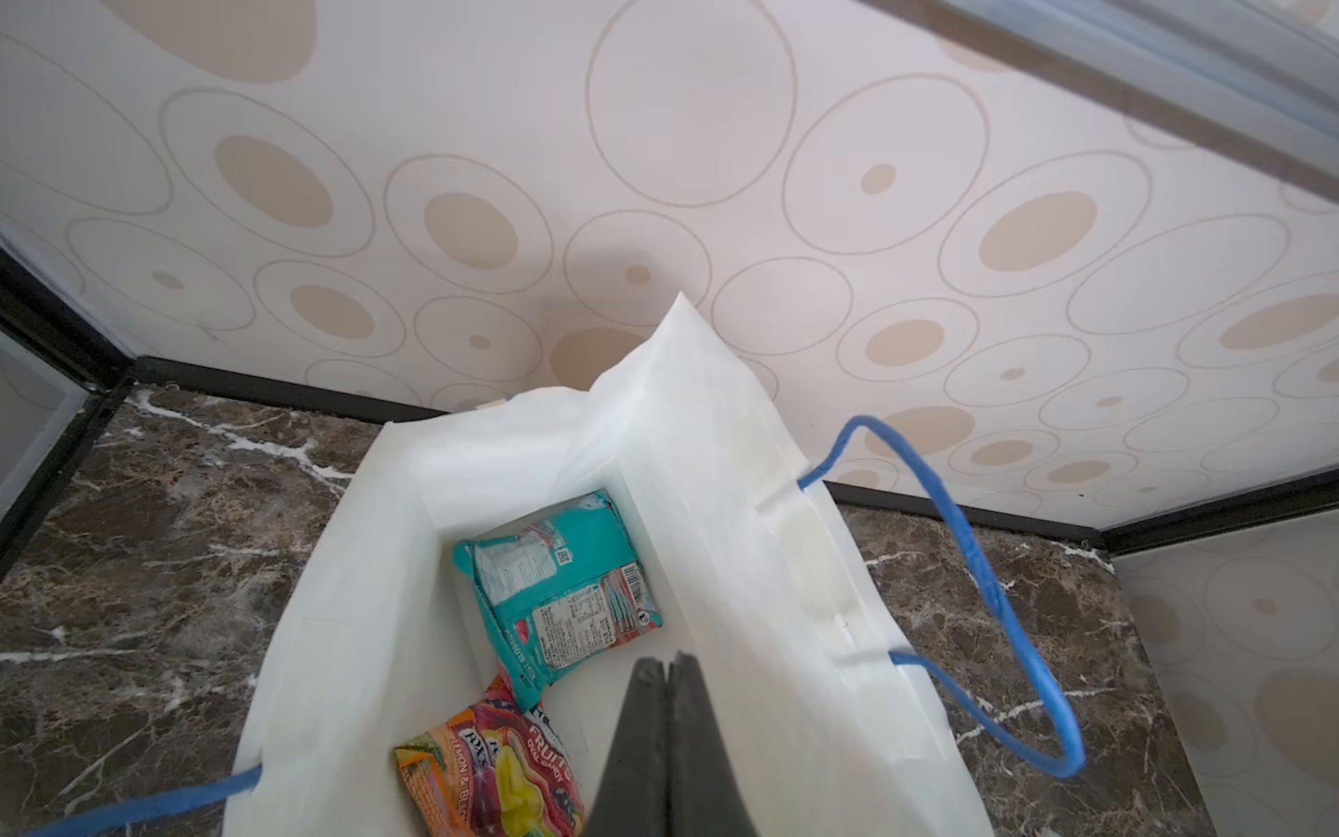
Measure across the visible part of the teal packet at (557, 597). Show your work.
True size: about 12.9 cm
Edge pixels: (486, 629), (639, 561)
Apparent size = sqrt((639 - 486)^2 + (629 - 561)^2) = 167 px
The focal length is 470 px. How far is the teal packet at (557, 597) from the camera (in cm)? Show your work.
Distance = focal length * true size / apparent size = 470 * 12.9 / 167 = 36.3 cm
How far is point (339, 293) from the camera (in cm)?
35.5
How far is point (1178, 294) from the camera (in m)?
0.320
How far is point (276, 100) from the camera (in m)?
0.239
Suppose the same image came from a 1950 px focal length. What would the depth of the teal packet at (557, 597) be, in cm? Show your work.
Distance = focal length * true size / apparent size = 1950 * 12.9 / 167 = 150.6 cm
